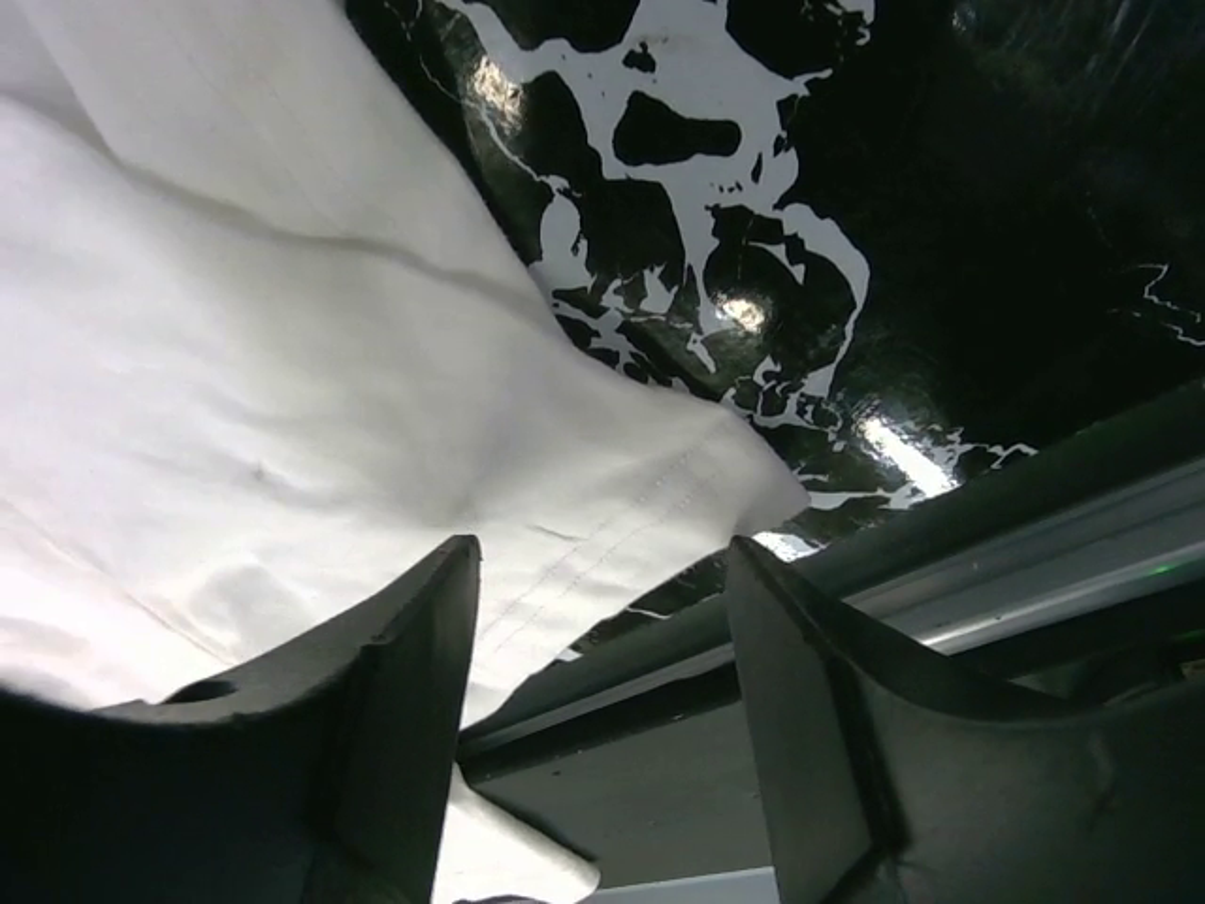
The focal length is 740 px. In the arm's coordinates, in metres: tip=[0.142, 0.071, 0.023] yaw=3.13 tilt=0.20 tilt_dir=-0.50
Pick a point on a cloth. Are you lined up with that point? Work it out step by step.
Cloth: at (287, 368)
Spot straight below the gripper: (612, 508)
Gap right in the image ≈ -0.059 m
Gap up in the image ≈ 0.036 m
Image right, in the arm's axes = (cos(yaw), sin(yaw)) = (cos(3.13), sin(3.13)) = (-1.000, 0.012)
Image up, in the arm's axes = (-sin(yaw), cos(yaw)) = (-0.012, -1.000)
Move = gap right · image right + gap up · image up = -0.059 · (-1.000, 0.012) + 0.036 · (-0.012, -1.000) = (0.059, -0.037) m
Target = tip + move = (0.142, 0.071) + (0.059, -0.037) = (0.201, 0.034) m
Distance to move = √(0.059² + (-0.037)²) = 0.070 m
Lined up (within 0.02 m)? 0.070 ≥ 0.02, so no
